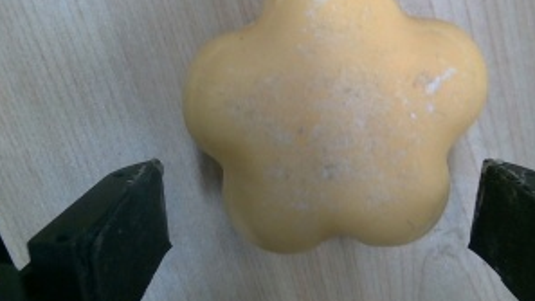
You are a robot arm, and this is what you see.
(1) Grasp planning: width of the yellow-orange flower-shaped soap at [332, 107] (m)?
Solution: approximately 0.053 m
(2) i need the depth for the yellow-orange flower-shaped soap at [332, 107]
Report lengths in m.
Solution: approximately 0.068 m
